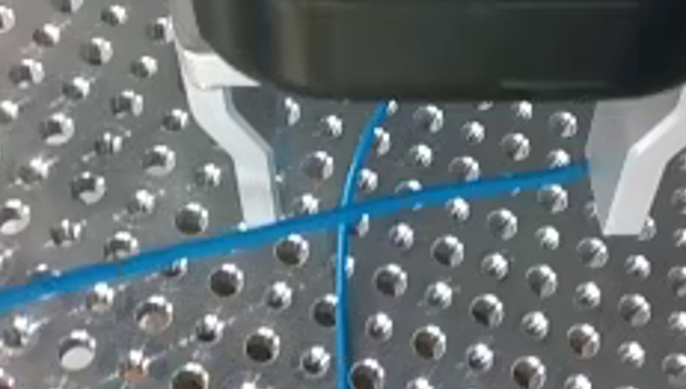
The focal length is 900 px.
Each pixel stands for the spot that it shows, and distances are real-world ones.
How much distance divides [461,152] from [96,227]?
10.8cm

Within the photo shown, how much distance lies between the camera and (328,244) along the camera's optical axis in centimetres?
24.9

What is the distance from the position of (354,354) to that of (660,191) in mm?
114

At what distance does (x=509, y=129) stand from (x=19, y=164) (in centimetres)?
14.3

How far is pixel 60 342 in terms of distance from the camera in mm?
224

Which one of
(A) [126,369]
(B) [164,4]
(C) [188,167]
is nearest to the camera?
(A) [126,369]

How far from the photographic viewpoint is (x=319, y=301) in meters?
0.242

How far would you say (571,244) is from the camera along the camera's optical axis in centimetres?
26.4

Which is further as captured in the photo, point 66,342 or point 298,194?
point 298,194

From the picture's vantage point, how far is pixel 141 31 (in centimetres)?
26.9

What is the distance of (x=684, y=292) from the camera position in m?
0.265

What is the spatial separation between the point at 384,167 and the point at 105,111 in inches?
3.17

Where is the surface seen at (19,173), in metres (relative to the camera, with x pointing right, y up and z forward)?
(-0.085, 0.006, 0.242)

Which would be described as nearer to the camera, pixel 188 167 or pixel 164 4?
pixel 188 167

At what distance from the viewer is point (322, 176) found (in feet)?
0.863

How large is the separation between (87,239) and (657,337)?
0.522 feet

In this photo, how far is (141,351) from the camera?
8.92 inches

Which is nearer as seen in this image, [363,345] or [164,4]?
[363,345]

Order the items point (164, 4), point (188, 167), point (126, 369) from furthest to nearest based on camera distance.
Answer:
point (164, 4)
point (188, 167)
point (126, 369)

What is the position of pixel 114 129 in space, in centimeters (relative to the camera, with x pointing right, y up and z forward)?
(-6.3, 1.8, 25.3)

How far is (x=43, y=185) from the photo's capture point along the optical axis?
0.241 m

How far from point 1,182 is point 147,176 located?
37 mm

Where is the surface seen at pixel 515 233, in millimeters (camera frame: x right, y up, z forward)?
(50, -11, 262)
